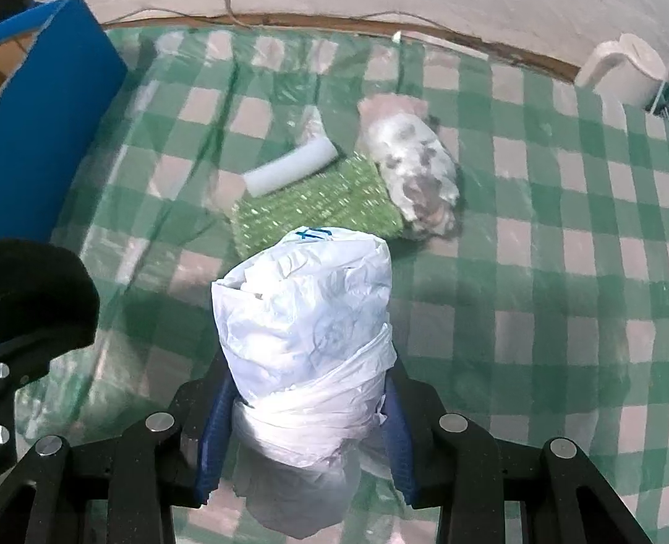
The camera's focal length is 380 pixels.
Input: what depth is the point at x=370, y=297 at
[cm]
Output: The camera is 9.5 centimetres from the point at x=370, y=297.
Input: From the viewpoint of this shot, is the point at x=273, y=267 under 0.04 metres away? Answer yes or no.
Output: No
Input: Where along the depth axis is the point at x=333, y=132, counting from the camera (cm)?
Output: The point at x=333, y=132 sits about 27.4 centimetres away.
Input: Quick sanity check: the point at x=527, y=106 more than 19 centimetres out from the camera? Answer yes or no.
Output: Yes
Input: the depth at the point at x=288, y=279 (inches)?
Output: Its depth is about 3.4 inches.
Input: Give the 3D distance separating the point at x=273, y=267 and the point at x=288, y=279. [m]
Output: The distance is about 0.006 metres.
